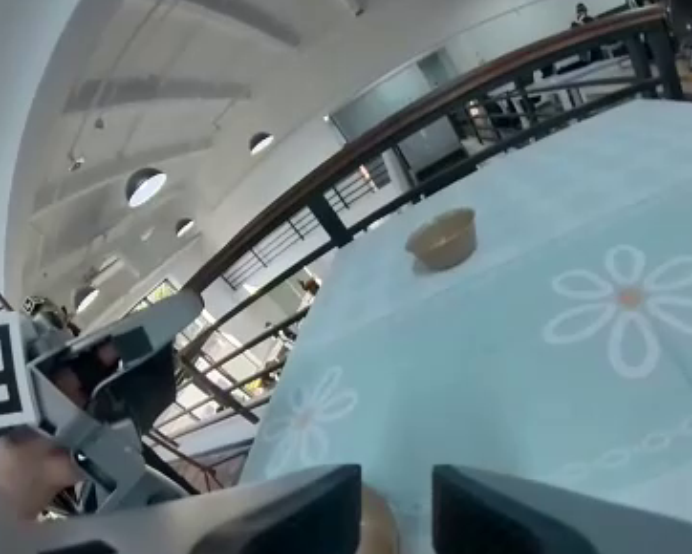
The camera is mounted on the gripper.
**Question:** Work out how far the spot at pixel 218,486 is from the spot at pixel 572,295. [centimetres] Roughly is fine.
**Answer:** 196 centimetres

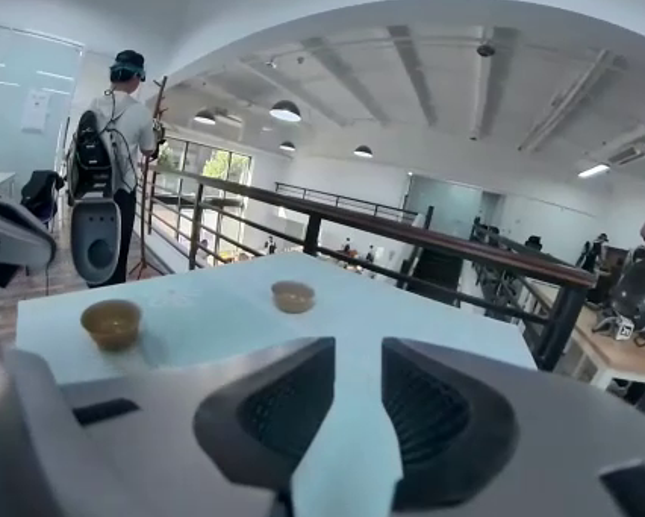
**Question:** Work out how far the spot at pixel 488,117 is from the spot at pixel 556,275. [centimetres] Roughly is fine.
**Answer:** 519 centimetres

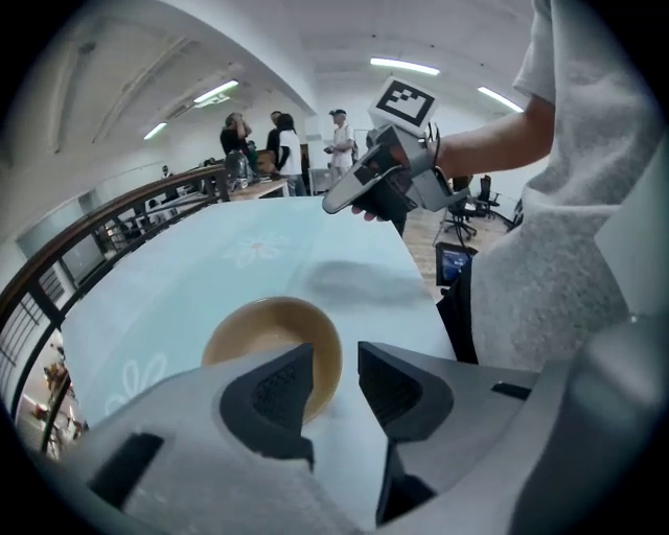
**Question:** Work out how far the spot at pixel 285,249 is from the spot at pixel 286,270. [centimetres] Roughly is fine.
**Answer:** 8 centimetres

